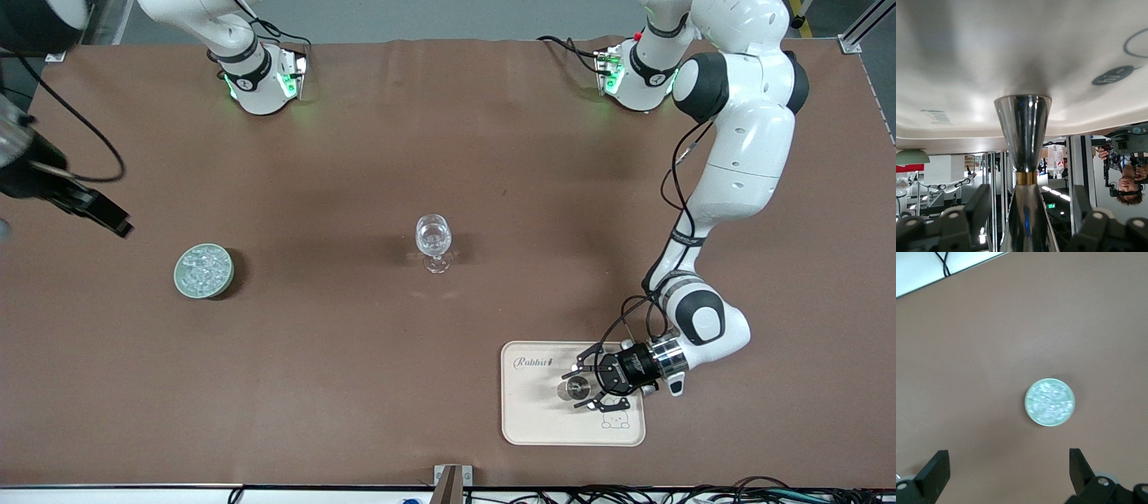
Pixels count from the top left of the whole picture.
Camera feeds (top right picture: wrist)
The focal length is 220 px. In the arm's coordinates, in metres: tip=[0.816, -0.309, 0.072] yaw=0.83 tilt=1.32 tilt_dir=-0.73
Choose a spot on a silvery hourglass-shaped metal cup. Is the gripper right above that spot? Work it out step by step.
Silvery hourglass-shaped metal cup: at (1023, 125)
Spot straight below the gripper: (1025, 109)
Offset right in the picture ≈ 0.001 m
Offset up in the picture ≈ 0.040 m, after correcting for the viewing angle (in raw pixels, the point is below the landing spot)
Picture right, in the arm's axes = (cos(yaw), sin(yaw)) = (cos(0.83), sin(0.83)) = (0.675, 0.738)
Picture up, in the arm's axes = (-sin(yaw), cos(yaw)) = (-0.738, 0.675)
Move = offset right × picture right + offset up × picture up = 0.001 × (0.675, 0.738) + 0.040 × (-0.738, 0.675) = (-0.029, 0.028) m
Target = tip + move = (0.816, -0.309) + (-0.029, 0.028) = (0.787, -0.281) m
Distance to move = √((-0.029)² + 0.028²) = 0.040 m
Lined up (within 0.02 m)? 0.040 ≥ 0.02, so no
